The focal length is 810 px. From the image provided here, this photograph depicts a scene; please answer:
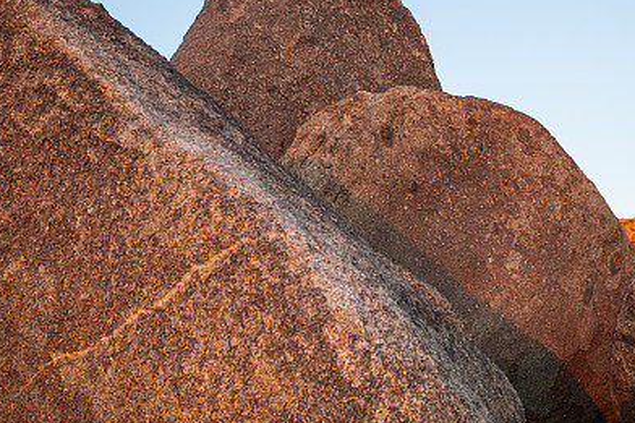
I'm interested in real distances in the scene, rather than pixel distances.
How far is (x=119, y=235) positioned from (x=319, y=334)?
65 centimetres

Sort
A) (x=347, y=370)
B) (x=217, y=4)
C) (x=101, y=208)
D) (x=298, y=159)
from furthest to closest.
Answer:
1. (x=217, y=4)
2. (x=298, y=159)
3. (x=101, y=208)
4. (x=347, y=370)

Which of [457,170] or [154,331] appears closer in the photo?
[154,331]

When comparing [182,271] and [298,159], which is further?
[298,159]

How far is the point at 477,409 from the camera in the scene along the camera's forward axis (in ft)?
6.99

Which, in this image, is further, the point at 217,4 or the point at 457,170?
the point at 217,4

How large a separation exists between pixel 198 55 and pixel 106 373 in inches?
126

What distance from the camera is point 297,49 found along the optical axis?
4.93 m

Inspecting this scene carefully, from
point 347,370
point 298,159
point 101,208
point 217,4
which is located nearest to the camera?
point 347,370

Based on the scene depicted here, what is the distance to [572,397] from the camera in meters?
4.30

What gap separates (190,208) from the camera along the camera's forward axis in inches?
84.5

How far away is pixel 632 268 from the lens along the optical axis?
4508mm

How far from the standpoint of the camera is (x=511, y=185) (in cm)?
425

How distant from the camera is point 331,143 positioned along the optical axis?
13.1ft

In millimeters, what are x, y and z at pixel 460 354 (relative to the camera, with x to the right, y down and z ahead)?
(429, 424, 2416)

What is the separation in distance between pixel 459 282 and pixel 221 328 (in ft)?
7.16

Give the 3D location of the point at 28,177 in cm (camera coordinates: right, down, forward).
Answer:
(-83, -10, 245)

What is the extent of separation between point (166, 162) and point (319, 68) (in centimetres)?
284

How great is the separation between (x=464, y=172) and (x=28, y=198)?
2401mm

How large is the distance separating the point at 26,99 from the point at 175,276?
80 cm

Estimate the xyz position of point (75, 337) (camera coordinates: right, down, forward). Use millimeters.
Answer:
(-642, 335, 2286)

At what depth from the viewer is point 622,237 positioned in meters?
4.56

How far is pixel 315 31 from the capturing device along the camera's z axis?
16.4ft
